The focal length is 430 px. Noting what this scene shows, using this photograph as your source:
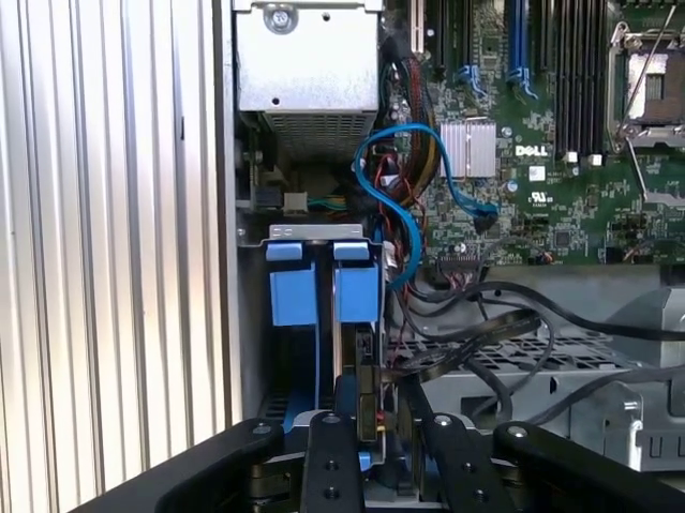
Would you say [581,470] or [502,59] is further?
[502,59]

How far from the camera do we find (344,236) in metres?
0.20

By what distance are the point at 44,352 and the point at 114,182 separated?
0.488ft

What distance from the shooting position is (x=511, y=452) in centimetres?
9.8

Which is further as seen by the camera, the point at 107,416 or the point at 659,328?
the point at 107,416

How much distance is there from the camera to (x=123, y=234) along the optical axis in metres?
0.34

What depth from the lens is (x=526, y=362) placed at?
29.3cm

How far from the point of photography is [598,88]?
0.34 m

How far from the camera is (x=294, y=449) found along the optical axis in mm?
106

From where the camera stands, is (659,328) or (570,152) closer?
(659,328)

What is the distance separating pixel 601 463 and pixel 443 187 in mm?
273

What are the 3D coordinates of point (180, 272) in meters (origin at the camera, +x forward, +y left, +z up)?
(0.341, 0.130, -0.013)

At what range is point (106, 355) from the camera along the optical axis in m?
0.34

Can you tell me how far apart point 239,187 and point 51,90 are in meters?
0.24

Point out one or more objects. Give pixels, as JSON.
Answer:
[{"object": "flat black disk wire", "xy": [471, 344]}]

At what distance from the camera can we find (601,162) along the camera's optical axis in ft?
1.08

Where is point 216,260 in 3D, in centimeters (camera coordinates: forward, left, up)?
(34.2, 10.2, -0.3)

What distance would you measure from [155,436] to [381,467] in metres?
0.22
